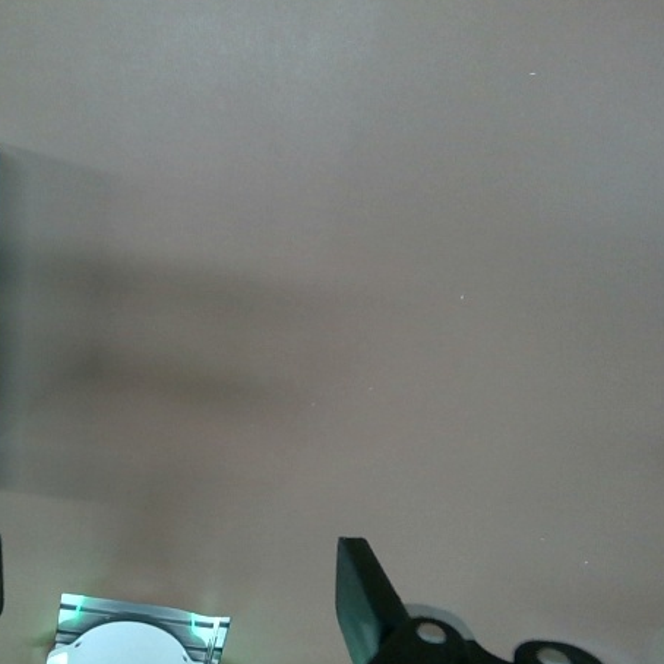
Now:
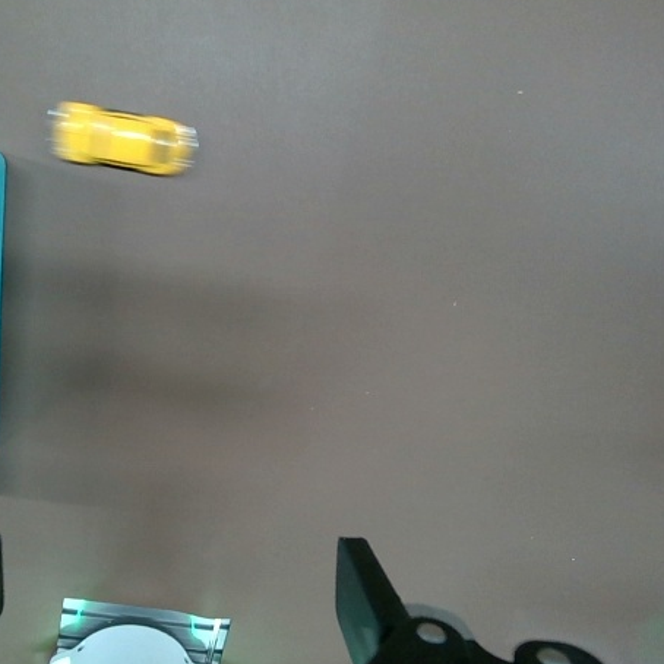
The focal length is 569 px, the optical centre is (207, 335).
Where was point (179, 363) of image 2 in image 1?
[175, 356]
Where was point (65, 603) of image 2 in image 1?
[62, 598]
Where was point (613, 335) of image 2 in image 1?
[629, 329]
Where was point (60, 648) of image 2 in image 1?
[58, 643]
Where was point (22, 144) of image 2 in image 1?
[13, 130]
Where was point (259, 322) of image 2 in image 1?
[258, 314]
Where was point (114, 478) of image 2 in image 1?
[111, 473]
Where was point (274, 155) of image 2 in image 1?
[272, 141]
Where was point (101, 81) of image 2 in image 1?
[93, 65]
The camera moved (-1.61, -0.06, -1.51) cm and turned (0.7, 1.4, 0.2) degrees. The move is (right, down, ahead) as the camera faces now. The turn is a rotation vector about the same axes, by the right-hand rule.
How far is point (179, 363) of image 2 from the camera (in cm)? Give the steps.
In image 1: (175, 356)
Lens distortion: small
Corrected for the turn = (175, 356) rotated by (-0.7, -1.4, -0.2) degrees = (161, 363)
Parallax in x = 161 - 179 = -18 px
Pixels from centre = 161 - 207 = -46 px
Depth = (focal length × move right - pixels from centre × move ahead) / parallax = (569 × (-1.61) - (-46) × (-1.51)) / (-18) = (-916.09 - 69.46) / (-18) = -985.55 / (-18) = 54.8 cm
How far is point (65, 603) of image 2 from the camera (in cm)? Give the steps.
In image 1: (62, 598)
Lens distortion: small
Corrected for the turn = (62, 598) rotated by (-0.7, -1.4, -0.2) degrees = (47, 609)
Parallax in x = 47 - 65 = -18 px
Pixels from centre = 47 - 207 = -160 px
Depth = (focal length × move right - pixels from centre × move ahead) / parallax = (569 × (-1.61) - (-160) × (-1.51)) / (-18) = (-916.09 - 241.6) / (-18) = -1157.69 / (-18) = 64.3 cm
